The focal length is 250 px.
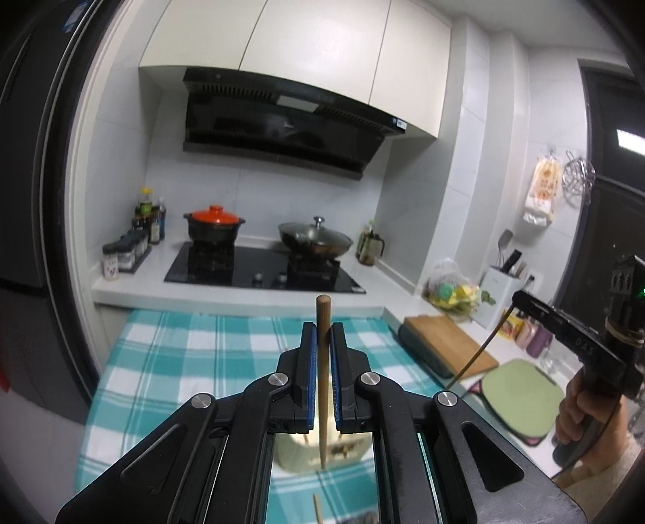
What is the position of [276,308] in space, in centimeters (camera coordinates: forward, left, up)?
(75.7, 13.6, -13.0)

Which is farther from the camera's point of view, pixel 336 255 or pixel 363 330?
pixel 336 255

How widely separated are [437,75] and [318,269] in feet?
3.550

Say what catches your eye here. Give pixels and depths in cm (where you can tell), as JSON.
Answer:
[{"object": "light wooden chopstick", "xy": [323, 386]}, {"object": "cream utensil box", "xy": [298, 451], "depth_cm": 28.5}, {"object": "teal checked cloth", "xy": [169, 354], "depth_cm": 49.8}]

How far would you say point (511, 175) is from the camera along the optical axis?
802mm

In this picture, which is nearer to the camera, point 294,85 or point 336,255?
point 294,85

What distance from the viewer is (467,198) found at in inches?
38.06

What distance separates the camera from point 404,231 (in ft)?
3.806

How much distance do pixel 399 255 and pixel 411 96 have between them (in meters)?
0.758

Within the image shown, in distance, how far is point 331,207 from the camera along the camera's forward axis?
131.8 centimetres

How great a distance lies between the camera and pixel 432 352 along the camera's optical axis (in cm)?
64.6

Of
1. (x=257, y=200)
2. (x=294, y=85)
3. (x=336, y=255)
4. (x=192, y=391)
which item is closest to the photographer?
(x=192, y=391)

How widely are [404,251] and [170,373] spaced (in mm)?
1073

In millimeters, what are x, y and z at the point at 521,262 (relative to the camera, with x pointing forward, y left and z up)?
(793, -844, 19)

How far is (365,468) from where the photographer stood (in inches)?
13.63

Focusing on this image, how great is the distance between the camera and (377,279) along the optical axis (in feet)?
3.858

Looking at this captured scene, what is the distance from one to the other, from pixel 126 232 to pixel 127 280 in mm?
306

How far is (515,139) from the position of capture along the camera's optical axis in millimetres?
740
